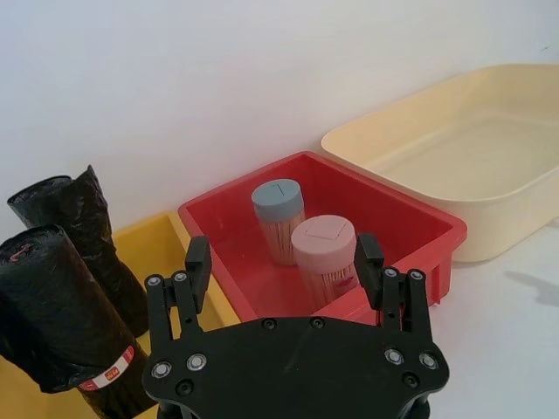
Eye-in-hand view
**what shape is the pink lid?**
round, like a short cylinder

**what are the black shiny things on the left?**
they look like rolls of black plastic garbage bags.

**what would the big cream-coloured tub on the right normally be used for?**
it's normally used for holding or storing things.

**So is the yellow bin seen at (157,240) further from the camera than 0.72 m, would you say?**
nope

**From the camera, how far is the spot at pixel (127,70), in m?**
0.349 m

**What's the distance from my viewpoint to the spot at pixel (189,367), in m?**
0.105 m

